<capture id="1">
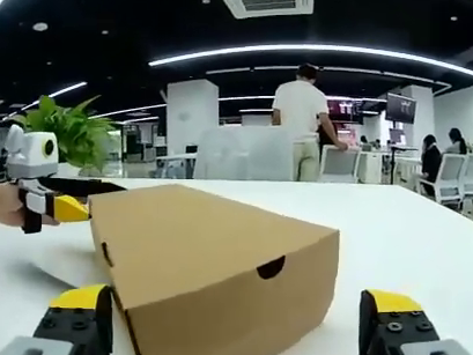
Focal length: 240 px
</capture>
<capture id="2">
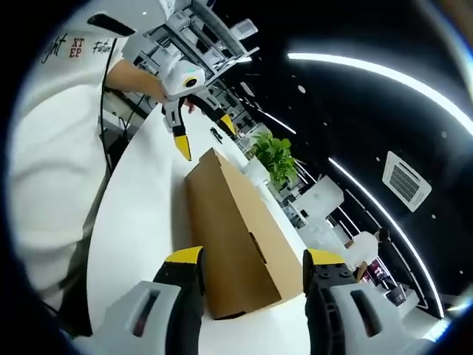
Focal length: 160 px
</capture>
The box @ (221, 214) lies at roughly 0.20 metres from the camera.
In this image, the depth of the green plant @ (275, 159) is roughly 0.84 metres.
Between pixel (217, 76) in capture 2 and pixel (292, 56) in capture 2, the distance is 1.43 metres.
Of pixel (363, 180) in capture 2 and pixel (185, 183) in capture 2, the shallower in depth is pixel (185, 183) in capture 2.
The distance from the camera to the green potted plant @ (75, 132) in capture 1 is 0.59 metres.
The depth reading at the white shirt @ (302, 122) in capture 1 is 2.08 metres.
